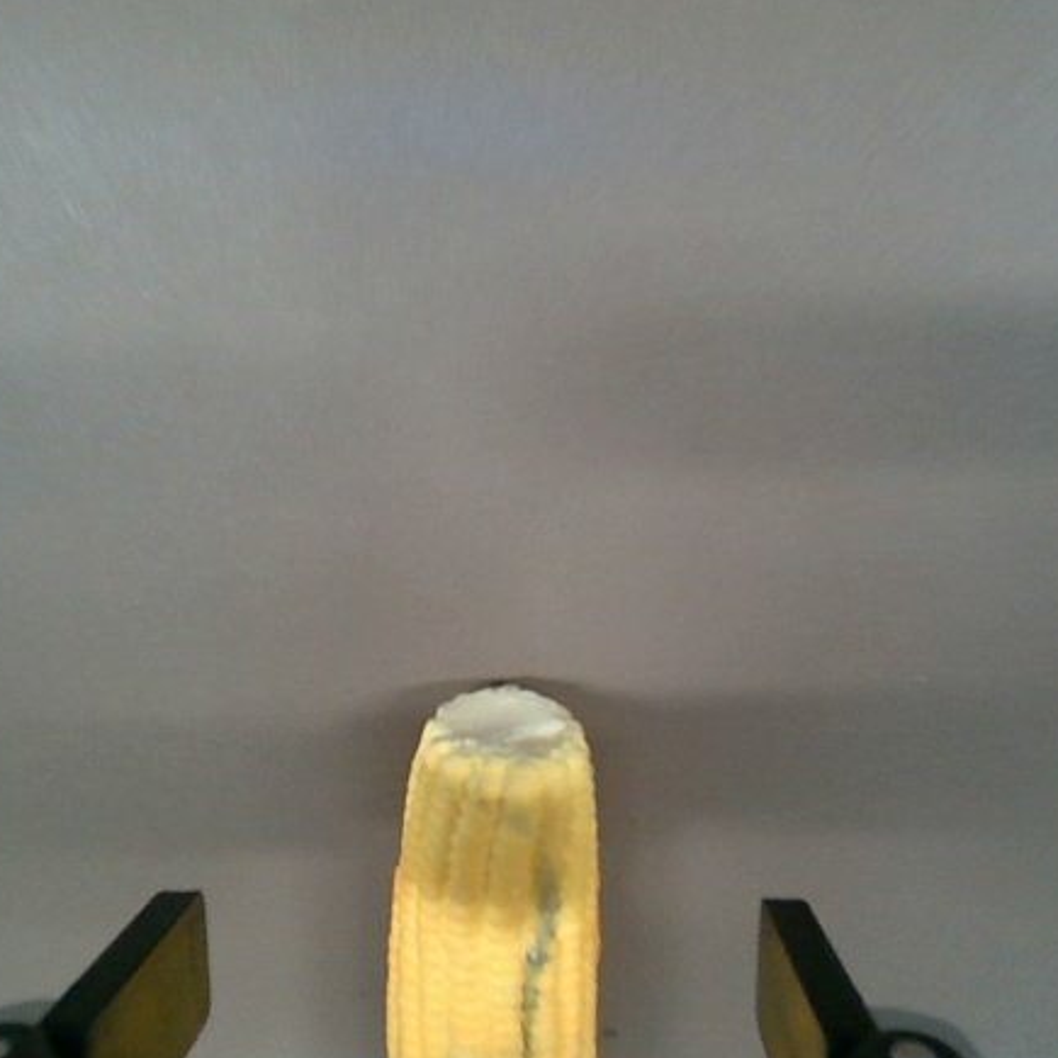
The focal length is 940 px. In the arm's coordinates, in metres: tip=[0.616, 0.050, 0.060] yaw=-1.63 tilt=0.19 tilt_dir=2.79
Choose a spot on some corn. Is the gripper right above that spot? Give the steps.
Corn: pixel (494, 925)
Going straight down, the gripper lands at: (504, 838)
Gap right in the image ≈ -0.002 m
Gap up in the image ≈ -0.018 m
Image right, in the arm's axes = (cos(yaw), sin(yaw)) = (cos(-1.63), sin(-1.63)) = (-0.059, -0.998)
Image up, in the arm's axes = (-sin(yaw), cos(yaw)) = (0.998, -0.059)
Move = gap right * image right + gap up * image up = -0.002 * (-0.059, -0.998) + (-0.018) * (0.998, -0.059) = (-0.018, 0.003) m
Target = tip + move = (0.616, 0.050) + (-0.018, 0.003) = (0.598, 0.053) m
Length of the move = sqrt((-0.018)^2 + 0.003^2) = 0.018 m
Lined up (within 0.02 m)? 0.018 < 0.02, so yes
